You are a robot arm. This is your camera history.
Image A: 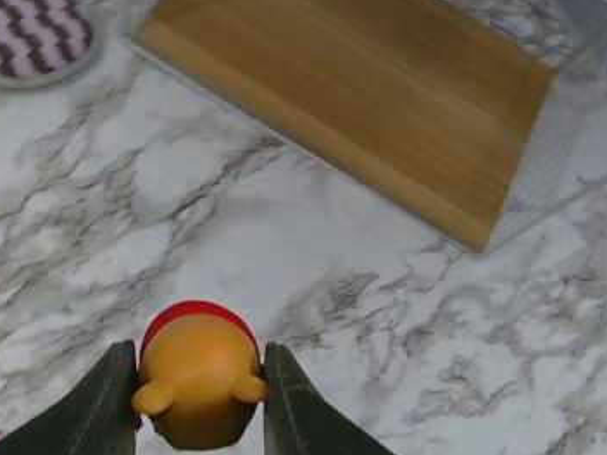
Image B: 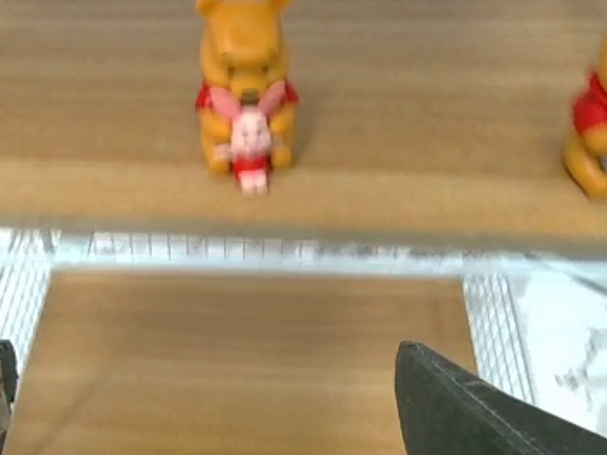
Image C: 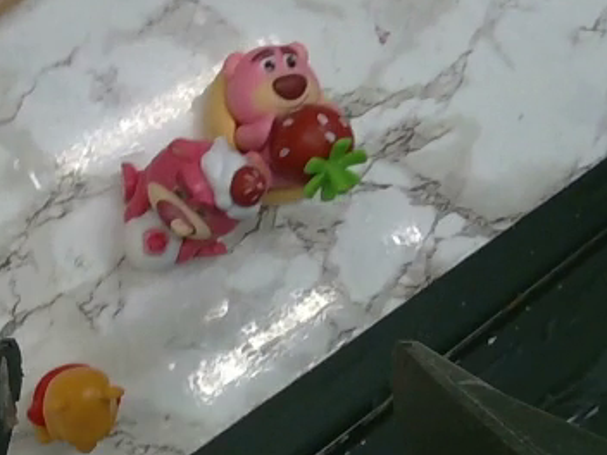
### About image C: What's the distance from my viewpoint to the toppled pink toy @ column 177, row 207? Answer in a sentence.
I'd estimate 22.4 centimetres.

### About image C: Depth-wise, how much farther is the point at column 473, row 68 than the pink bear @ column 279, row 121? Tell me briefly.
Around 9.4 centimetres, I think.

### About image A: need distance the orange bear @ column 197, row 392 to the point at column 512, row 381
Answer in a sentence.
They're about 40.1 centimetres apart.

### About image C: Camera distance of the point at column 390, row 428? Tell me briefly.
Depth: 29.7 centimetres.

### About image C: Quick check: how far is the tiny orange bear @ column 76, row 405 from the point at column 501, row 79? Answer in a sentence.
That's roughly 25.4 centimetres.

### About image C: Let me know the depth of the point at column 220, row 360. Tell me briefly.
Approximately 26.8 centimetres.

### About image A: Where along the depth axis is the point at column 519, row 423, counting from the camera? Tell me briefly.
Roughly 46.7 centimetres from the viewpoint.

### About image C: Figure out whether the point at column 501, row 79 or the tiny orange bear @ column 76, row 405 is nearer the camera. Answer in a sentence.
The tiny orange bear @ column 76, row 405 is nearer the lens.

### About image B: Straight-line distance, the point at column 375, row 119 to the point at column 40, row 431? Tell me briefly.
Somewhere around 29.1 centimetres.

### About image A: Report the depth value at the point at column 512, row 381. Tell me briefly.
Looks like 47.7 centimetres.

